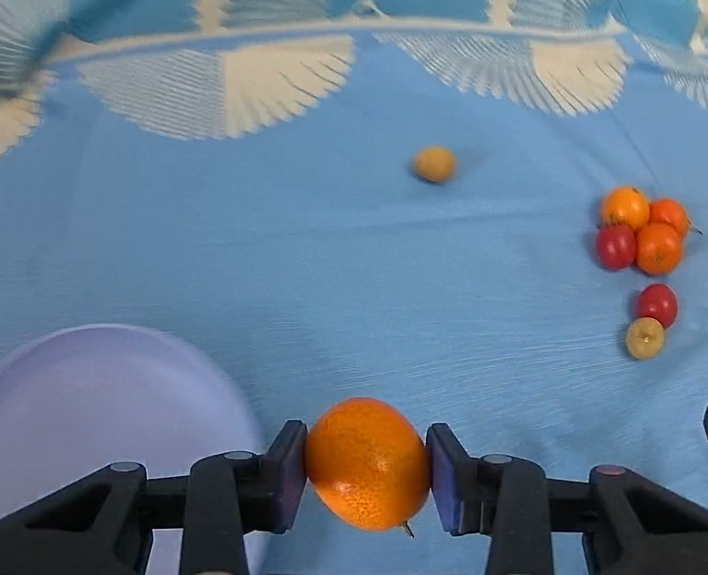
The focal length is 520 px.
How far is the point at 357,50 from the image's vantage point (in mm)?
451

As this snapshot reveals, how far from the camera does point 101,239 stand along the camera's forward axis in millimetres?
331

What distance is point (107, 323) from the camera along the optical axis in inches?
11.72

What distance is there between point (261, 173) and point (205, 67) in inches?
5.58

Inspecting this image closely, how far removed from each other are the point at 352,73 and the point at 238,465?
0.407 metres

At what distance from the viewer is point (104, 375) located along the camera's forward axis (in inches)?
10.51

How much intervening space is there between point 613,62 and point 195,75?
0.418 meters

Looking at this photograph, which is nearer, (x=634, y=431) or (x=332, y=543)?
(x=332, y=543)

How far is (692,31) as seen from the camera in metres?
0.492

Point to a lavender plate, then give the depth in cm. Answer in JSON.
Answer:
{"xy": [105, 401], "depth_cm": 26.1}

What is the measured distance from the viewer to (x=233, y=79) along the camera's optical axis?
1.380 ft

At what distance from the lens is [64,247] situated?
0.327 meters

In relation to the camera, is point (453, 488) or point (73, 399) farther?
point (73, 399)

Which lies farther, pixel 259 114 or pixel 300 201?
pixel 259 114

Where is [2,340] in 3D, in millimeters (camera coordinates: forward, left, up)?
(284, 230, -32)

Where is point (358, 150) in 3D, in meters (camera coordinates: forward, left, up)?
(0.385, -0.003, 0.104)

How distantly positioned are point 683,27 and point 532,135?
1.108ft

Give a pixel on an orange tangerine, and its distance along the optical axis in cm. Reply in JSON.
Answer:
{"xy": [368, 462], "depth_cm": 12.1}

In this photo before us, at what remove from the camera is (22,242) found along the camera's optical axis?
0.327m
